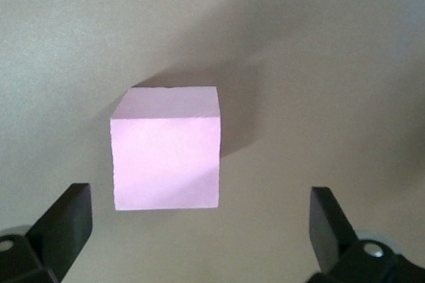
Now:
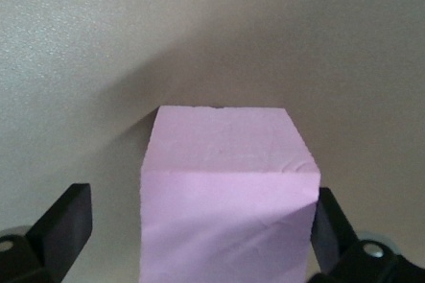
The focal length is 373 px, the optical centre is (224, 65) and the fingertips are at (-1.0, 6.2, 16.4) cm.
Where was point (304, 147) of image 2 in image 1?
[217, 105]
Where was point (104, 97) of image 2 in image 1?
[91, 83]
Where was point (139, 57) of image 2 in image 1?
[114, 55]
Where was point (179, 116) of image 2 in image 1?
[141, 92]
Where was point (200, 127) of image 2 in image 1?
[154, 97]
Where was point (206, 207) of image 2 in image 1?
[151, 141]
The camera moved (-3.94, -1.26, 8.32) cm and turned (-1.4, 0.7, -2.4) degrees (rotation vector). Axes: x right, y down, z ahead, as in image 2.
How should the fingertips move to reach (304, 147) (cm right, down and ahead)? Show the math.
Same point in image 1: (217, 105)
Lens distortion: small
Without the rotation = (217, 105) rotated by (1.4, -0.7, 2.4) degrees = (211, 95)
Disparity in x = 211 - 304 = -93 px
Pixels from centre = 211 - 224 = -13 px
Depth = (focal length * move right - pixels from centre * move ahead) / disparity = (373 * (-3.94) - (-13) * 8.32) / (-93) = (-1469.62 - (-108.16)) / (-93) = -1361.46 / (-93) = 14.6 cm
Right of the camera = (x - centre x) * depth / focal length = (304 - 224) * 14.6 / 373 = 3.1 cm
Down from the camera = (y - centre y) * depth / focal length = (147 - 65) * 14.6 / 373 = 3.2 cm
From the fingertips = (right, down, depth) - fingertips = (3.1, 3.2, 14.6) - (-1.0, 6.2, 16.4) = (4.1, -3.0, -1.8) cm
Is that point where the fingertips would close? no
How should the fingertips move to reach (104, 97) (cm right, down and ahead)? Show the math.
Same point in image 1: (91, 83)
Lens distortion: small
Without the rotation = (91, 83) rotated by (1.4, -0.7, 2.4) degrees = (85, 68)
Disparity in y = 68 - 97 = -29 px
Pixels from centre = 68 - 65 = 3 px
Depth = (focal length * move down - pixels from centre * move ahead) / disparity = (373 * (-1.26) - 3 * 8.32) / (-29) = (-469.98 - 24.96) / (-29) = -494.94 / (-29) = 17.1 cm
Right of the camera = (x - centre x) * depth / focal length = (104 - 224) * 17.1 / 373 = -5.5 cm
Down from the camera = (y - centre y) * depth / focal length = (97 - 65) * 17.1 / 373 = 1.5 cm
From the fingertips = (right, down, depth) - fingertips = (-5.5, 1.5, 17.1) - (-1.0, 6.2, 16.4) = (-4.5, -4.7, 0.7) cm
Is that point where the fingertips would close? no
